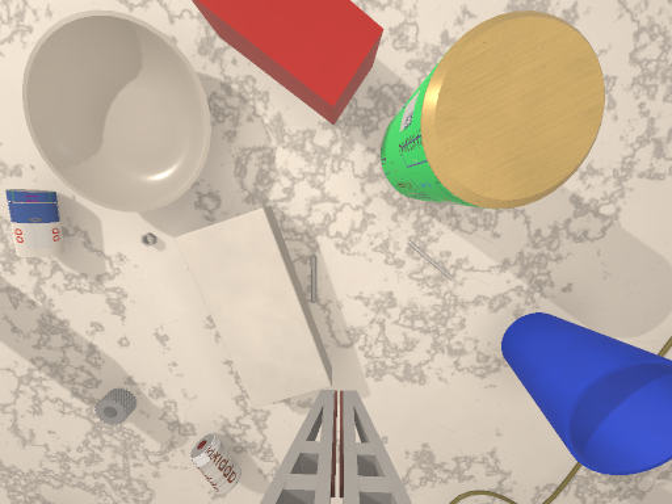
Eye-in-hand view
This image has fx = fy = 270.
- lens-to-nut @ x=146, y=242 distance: 22.5 cm
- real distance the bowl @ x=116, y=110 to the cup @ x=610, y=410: 43.7 cm
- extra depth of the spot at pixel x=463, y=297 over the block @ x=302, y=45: 8.6 cm
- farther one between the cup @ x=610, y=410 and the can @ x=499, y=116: the cup
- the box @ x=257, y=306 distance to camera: 21.4 cm
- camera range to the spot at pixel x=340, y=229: 22.6 cm
